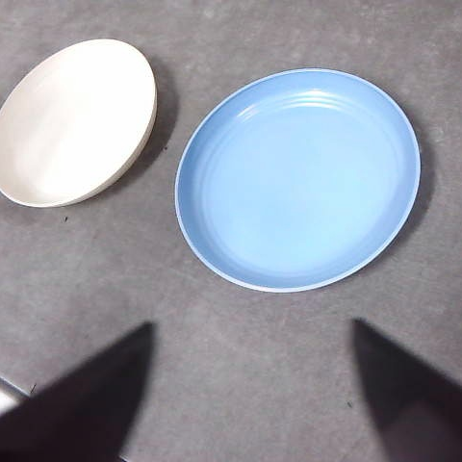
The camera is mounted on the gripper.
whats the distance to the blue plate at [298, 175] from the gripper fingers About 26.1 centimeters from the blue plate at [298, 175].
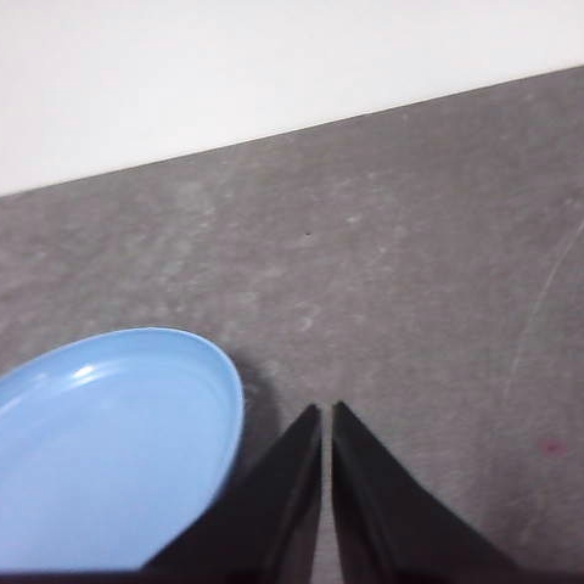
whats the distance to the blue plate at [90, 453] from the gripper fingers About 22.7 centimeters from the blue plate at [90, 453].
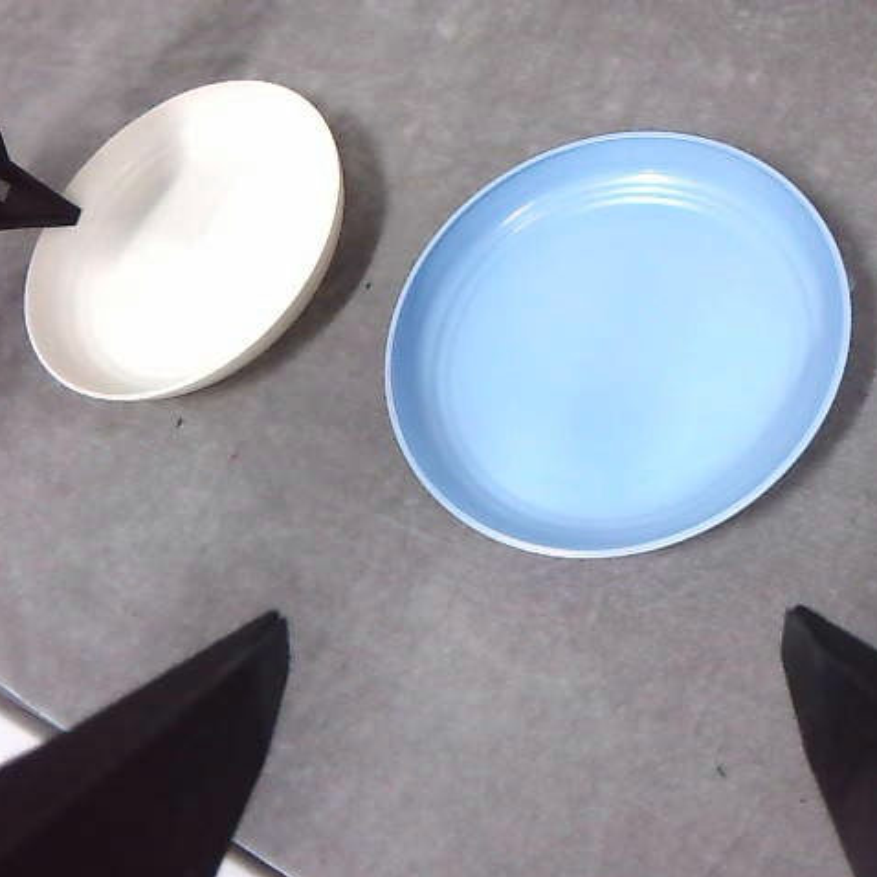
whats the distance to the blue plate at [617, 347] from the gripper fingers About 25.7 centimeters from the blue plate at [617, 347].
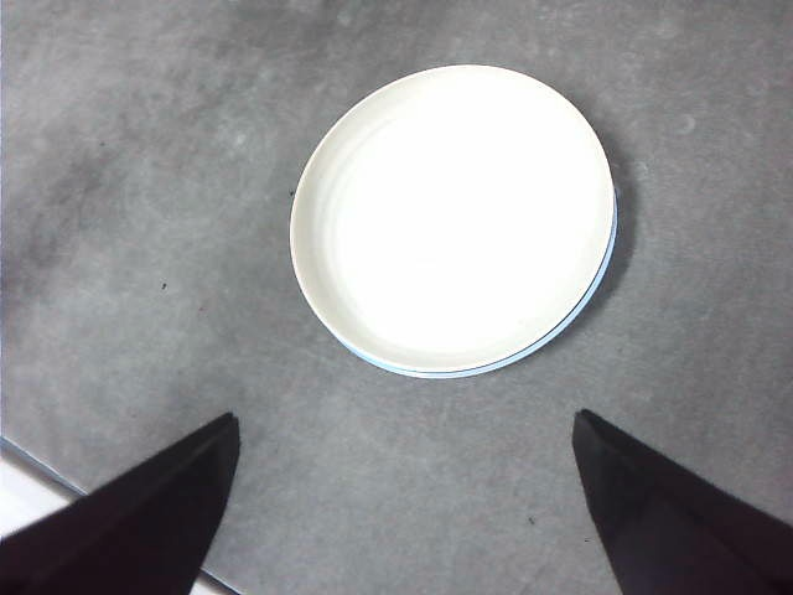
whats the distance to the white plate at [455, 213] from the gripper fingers About 26.8 centimeters from the white plate at [455, 213].
